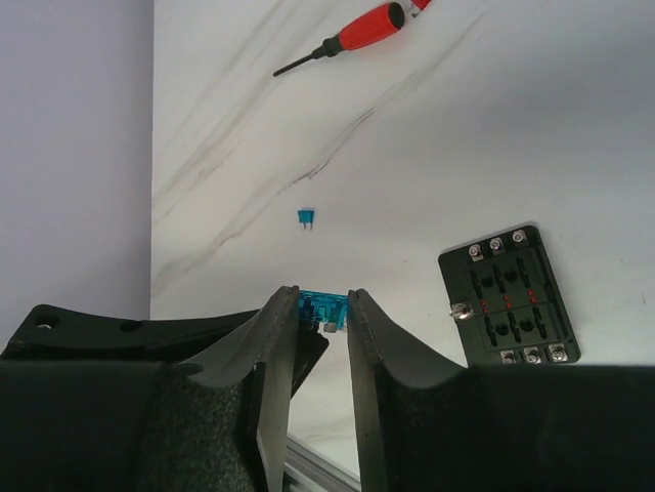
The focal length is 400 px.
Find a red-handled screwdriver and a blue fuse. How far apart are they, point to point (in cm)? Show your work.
Red-handled screwdriver: pixel (383, 21), depth ≈ 30.0 cm
Blue fuse: pixel (319, 308), depth ≈ 14.9 cm
Gap in the image plane ≈ 19.8 cm
Depth gap = 30.0 − 14.9 = 15.1 cm
Straight-line distance = √(gap in the image plane² + depth gap²) = √(19.8² + 15.1²) = 24.9 cm
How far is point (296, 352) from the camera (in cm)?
14.5
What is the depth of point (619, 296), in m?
0.221
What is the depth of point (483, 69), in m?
0.269
